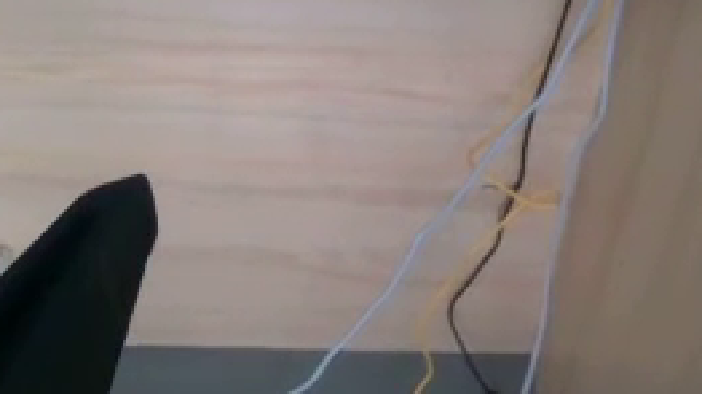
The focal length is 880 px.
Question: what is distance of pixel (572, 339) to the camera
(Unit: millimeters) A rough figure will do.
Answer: 996

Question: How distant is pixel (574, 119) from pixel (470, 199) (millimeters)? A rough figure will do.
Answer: 162

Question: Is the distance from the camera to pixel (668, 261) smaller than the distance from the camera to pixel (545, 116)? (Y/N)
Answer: Y

